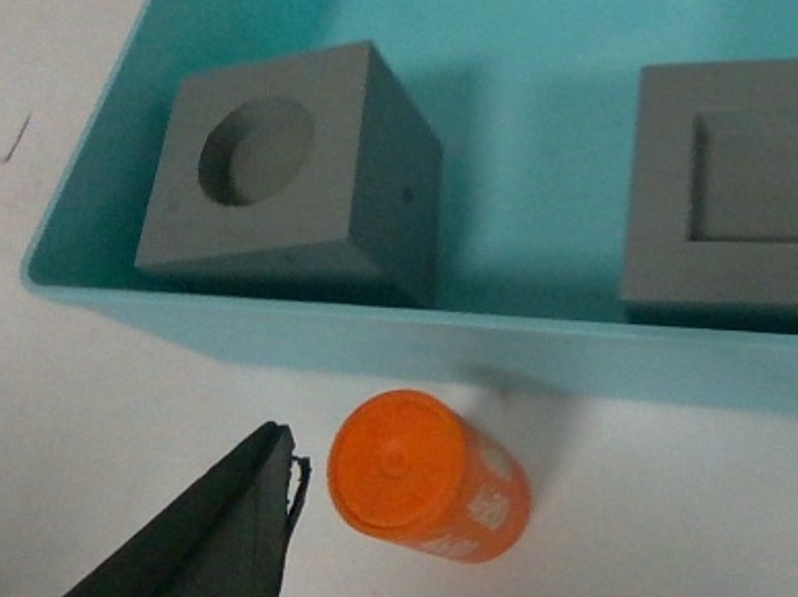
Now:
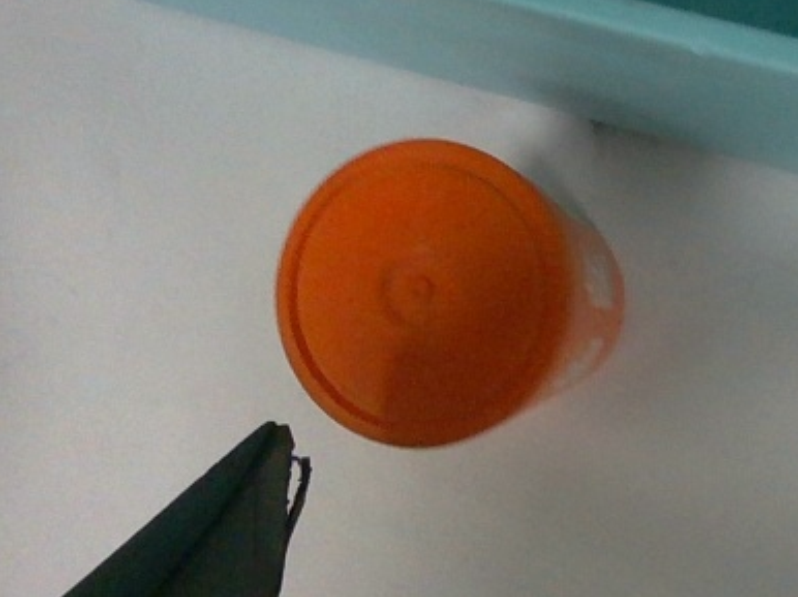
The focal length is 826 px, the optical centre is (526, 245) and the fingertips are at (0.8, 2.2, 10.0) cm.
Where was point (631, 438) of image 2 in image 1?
[542, 581]
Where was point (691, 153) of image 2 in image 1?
[558, 399]
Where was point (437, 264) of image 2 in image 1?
[403, 447]
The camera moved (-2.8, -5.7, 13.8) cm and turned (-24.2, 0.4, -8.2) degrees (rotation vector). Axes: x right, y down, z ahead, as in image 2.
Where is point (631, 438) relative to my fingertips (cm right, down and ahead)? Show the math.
Match in image 1: (542, 581)
Lens distortion: small
With the camera's turn undone = (542, 581) rotated by (24.2, -0.4, 8.2) degrees = (515, 215)
Disparity in y = 215 - 438 = -223 px
Pixels from centre = 215 - 245 = -30 px
Depth = (focal length * move down - pixels from centre * move ahead) / disparity = (826 * (-5.7) - (-30) * 13.8) / (-223) = (-4708.2 - (-414)) / (-223) = -4294.2 / (-223) = 19.3 cm
Right of the camera = (x - centre x) * depth / focal length = (631 - 526) * 19.3 / 826 = 2.5 cm
Down from the camera = (y - centre y) * depth / focal length = (438 - 245) * 19.3 / 826 = 4.5 cm
Offset = (right, down, depth) - fingertips = (2.5, 4.5, 19.3) - (0.8, 2.2, 10.0) = (1.7, 2.3, 9.3) cm
If I closed now, would that point be between the fingertips? no
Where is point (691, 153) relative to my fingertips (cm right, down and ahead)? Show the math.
Match in image 1: (558, 399)
Lens distortion: small
With the camera's turn undone = (558, 399) rotated by (24.2, -0.4, 8.2) degrees = (555, 48)
Disparity in x = 555 - 691 = -136 px
Pixels from centre = 555 - 526 = 29 px
Depth = (focal length * move right - pixels from centre * move ahead) / disparity = (826 * (-2.8) - 29 * 13.8) / (-136) = (-2312.8 - 400.2) / (-136) = -2713 / (-136) = 19.9 cm
Right of the camera = (x - centre x) * depth / focal length = (691 - 526) * 19.9 / 826 = 4.0 cm
Down from the camera = (y - centre y) * depth / focal length = (153 - 245) * 19.9 / 826 = -2.2 cm
Offset = (right, down, depth) - fingertips = (4.0, -2.2, 19.9) - (0.8, 2.2, 10.0) = (3.2, -4.4, 9.9) cm
If I closed now, would that point be between the fingertips? no
